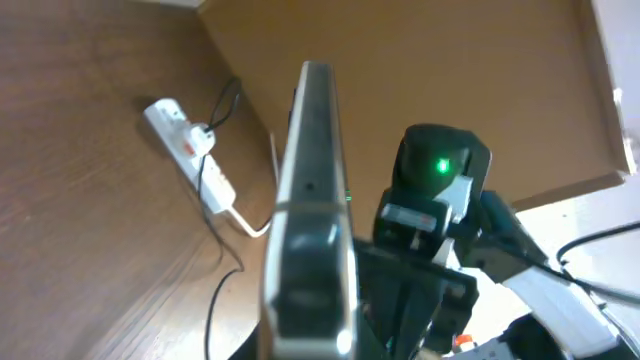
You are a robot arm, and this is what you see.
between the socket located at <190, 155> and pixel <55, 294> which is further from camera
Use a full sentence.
Of the socket located at <190, 155> and pixel <55, 294>, the camera is farther from the socket located at <190, 155>.
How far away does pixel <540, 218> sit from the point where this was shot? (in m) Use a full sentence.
Relative to the camera, pixel <540, 218> sits at a depth of 2.586m.
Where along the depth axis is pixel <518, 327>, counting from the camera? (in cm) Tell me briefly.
Pixel <518, 327> has a depth from the camera of 44.8cm.
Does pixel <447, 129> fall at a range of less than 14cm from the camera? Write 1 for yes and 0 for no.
0
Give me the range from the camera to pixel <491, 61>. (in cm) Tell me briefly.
Pixel <491, 61> appears at a camera distance of 74.8cm.
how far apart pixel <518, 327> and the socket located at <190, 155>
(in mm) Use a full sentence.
Between pixel <518, 327> and the socket located at <190, 155>, the distance is 543mm.
